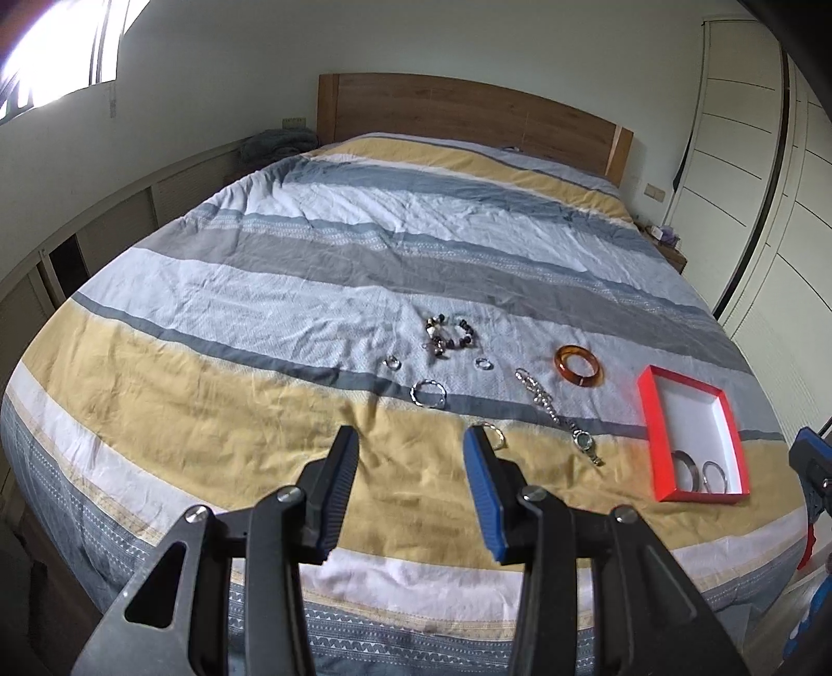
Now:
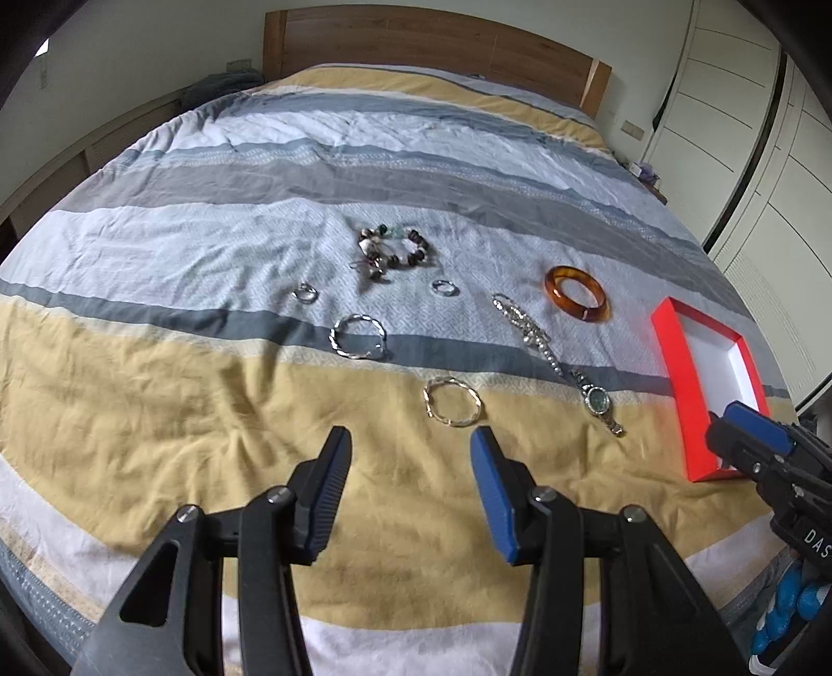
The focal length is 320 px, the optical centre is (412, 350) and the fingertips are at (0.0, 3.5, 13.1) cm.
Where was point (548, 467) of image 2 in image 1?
[544, 480]
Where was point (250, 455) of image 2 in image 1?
[363, 461]
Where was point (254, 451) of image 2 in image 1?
[365, 459]
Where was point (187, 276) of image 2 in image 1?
[302, 340]
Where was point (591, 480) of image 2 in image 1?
[574, 491]
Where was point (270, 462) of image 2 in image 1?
[376, 465]
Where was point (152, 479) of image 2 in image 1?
[286, 474]
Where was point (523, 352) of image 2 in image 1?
[533, 408]
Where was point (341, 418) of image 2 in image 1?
[419, 441]
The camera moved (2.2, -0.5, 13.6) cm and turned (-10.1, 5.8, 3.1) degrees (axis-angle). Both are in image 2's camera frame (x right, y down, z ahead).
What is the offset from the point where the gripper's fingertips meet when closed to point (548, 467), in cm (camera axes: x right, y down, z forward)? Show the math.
Match in image 1: (544, 480)
Lens distortion: too large to triangulate
Estimated depth ≈ 18.4 cm
Right of the camera ≈ 8.8 cm
Down from the camera ≈ 7.6 cm
Offset = (right, down, depth) - fingertips = (8.8, 7.6, 18.4) - (0.0, 3.5, 13.1) = (8.8, 4.1, 5.3) cm
Between the fingers? no
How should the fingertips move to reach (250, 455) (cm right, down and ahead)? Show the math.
Match in image 1: (363, 461)
Lens distortion: too large to triangulate
Estimated depth ≈ 15.8 cm
Right of the camera ≈ -9.2 cm
Down from the camera ≈ 6.0 cm
Offset = (right, down, depth) - fingertips = (-9.2, 6.0, 15.8) - (0.0, 3.5, 13.1) = (-9.2, 2.5, 2.7) cm
Between the fingers? no
